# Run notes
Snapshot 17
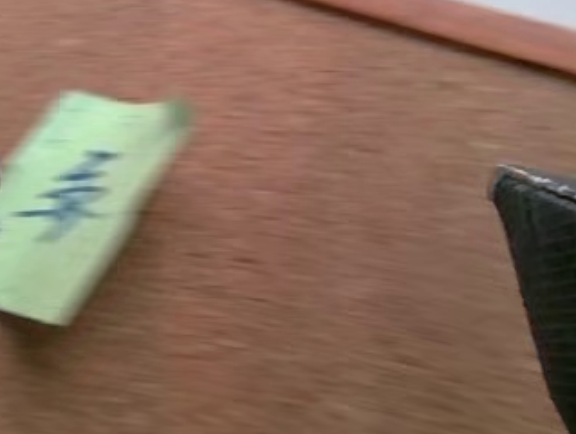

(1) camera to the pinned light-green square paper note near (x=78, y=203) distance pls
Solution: 0.186 m.
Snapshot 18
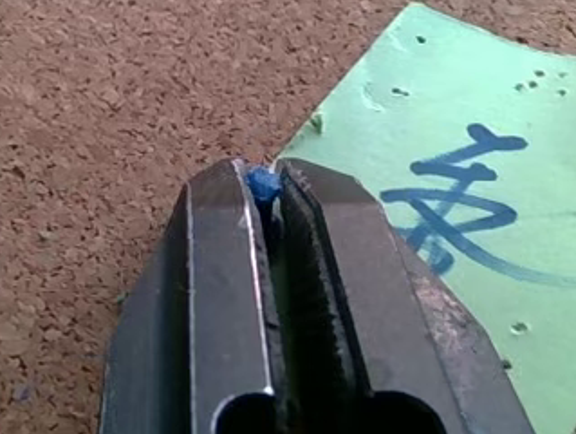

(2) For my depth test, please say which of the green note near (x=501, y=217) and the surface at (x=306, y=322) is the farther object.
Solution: The green note near (x=501, y=217).
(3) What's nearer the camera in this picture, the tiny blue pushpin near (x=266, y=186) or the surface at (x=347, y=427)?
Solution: The surface at (x=347, y=427).
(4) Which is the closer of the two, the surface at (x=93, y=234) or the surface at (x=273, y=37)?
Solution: The surface at (x=93, y=234).
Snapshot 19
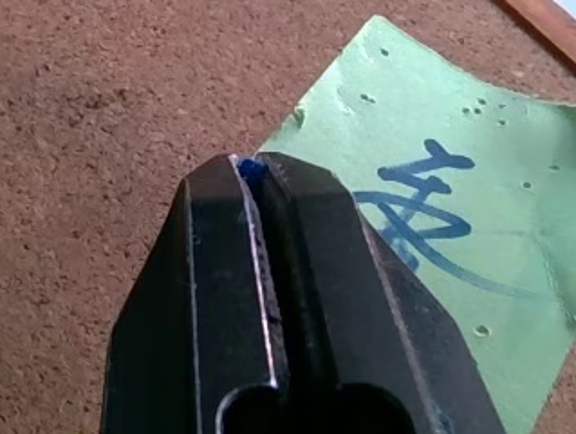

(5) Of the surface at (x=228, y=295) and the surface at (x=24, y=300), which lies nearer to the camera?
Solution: The surface at (x=228, y=295).
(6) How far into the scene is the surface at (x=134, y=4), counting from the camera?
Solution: 0.229 m.
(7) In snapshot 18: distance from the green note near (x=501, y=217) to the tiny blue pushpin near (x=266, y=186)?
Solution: 0.035 m.
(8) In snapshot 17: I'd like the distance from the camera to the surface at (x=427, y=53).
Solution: 0.217 m.
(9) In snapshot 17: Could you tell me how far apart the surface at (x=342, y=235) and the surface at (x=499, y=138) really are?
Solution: 0.053 m.
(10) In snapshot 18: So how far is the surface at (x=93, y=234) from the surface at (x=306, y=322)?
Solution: 0.041 m.
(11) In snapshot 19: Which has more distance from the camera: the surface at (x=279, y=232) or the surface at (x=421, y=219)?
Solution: The surface at (x=421, y=219).
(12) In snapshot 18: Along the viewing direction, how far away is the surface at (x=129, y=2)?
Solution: 0.126 m.
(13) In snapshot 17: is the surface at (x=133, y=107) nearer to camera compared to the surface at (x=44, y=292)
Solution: Nope.
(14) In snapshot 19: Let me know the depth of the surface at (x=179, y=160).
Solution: 0.199 m.
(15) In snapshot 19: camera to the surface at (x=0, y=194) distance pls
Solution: 0.179 m.
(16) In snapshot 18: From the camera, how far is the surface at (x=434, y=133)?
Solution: 0.115 m.
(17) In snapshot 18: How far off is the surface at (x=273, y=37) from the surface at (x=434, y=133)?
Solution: 0.032 m.
